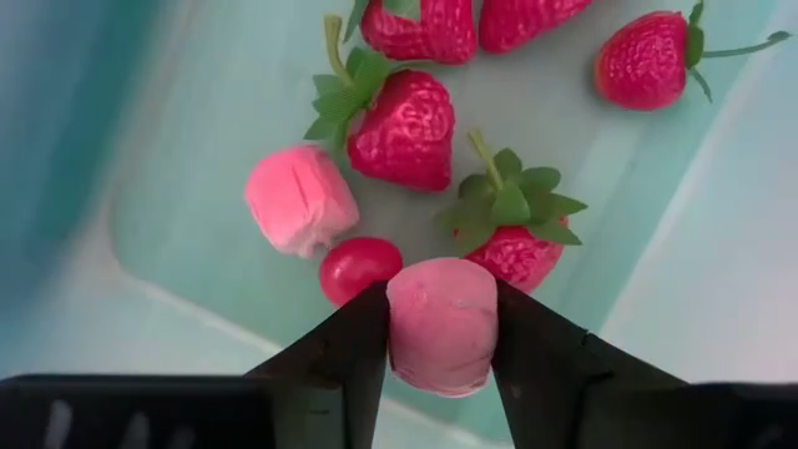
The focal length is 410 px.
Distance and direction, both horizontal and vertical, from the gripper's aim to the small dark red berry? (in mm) Left: 22 mm / up: 7 mm
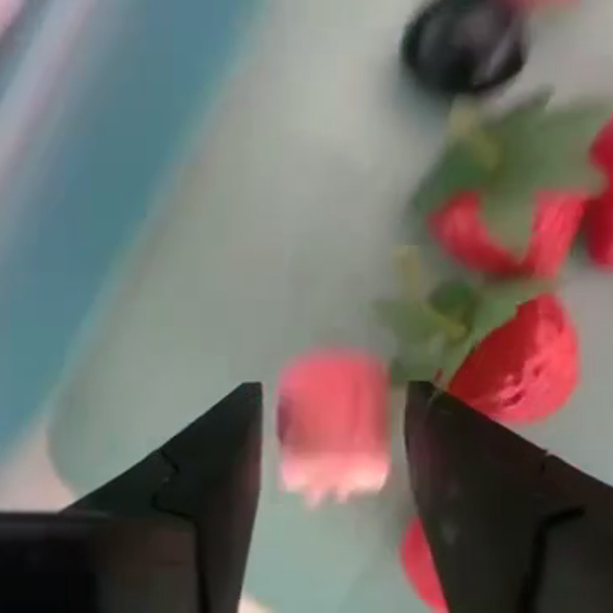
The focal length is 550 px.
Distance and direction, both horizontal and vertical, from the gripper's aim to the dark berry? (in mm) Right: 28 mm / up: 69 mm
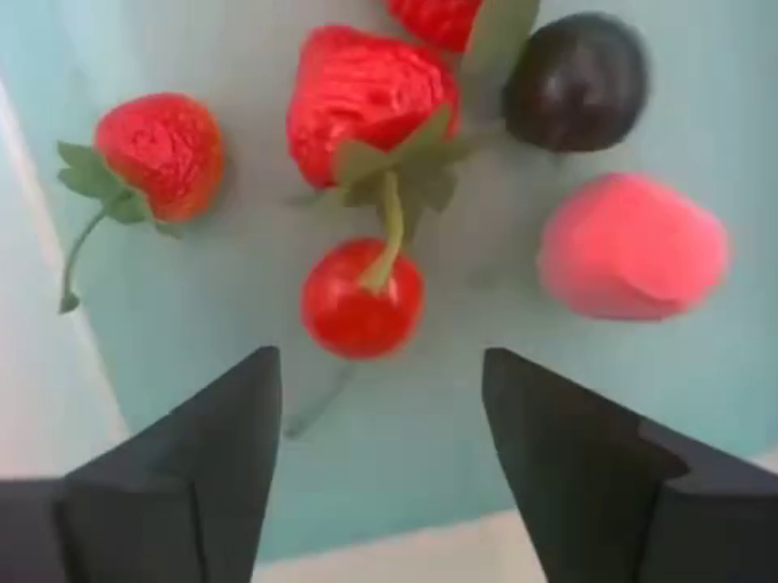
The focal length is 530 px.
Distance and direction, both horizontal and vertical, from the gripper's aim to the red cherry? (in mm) Left: 3 mm / up: 16 mm
